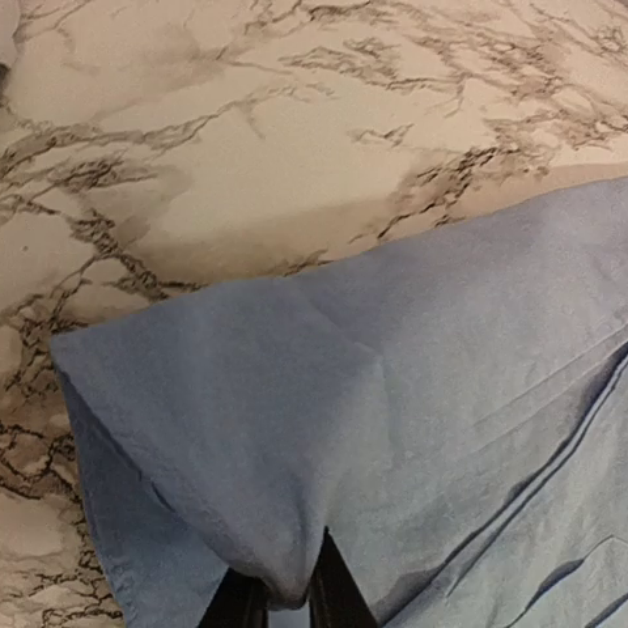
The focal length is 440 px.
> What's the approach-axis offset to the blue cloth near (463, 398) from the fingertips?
Close to 7 centimeters.
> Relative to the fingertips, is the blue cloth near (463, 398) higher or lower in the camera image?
The blue cloth near (463, 398) is higher in the camera image.
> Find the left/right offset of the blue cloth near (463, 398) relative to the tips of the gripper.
From here, 7 centimeters to the right.
